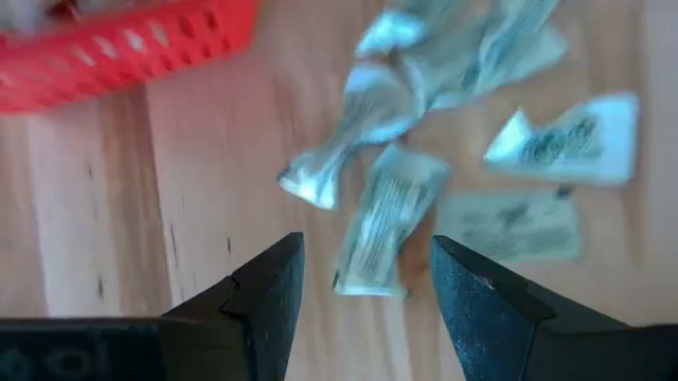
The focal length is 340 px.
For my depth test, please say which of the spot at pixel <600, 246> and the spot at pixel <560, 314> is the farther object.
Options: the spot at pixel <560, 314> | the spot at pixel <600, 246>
the spot at pixel <600, 246>
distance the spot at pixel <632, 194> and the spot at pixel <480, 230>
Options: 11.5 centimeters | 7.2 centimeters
7.2 centimeters
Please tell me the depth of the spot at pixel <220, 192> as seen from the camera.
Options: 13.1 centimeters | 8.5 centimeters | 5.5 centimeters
13.1 centimeters
